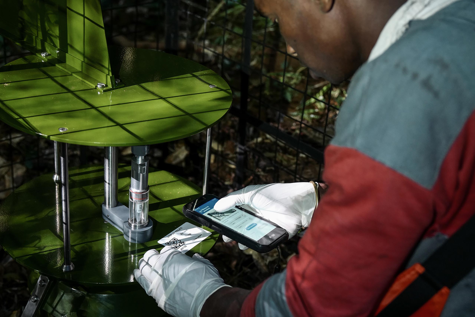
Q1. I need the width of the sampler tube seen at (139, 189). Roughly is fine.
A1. roughly 3 centimetres

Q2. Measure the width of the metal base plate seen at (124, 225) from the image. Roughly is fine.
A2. roughly 4 centimetres

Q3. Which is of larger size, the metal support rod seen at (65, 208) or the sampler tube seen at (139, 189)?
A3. Going with the metal support rod.

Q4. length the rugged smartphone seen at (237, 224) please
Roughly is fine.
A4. 15 centimetres.

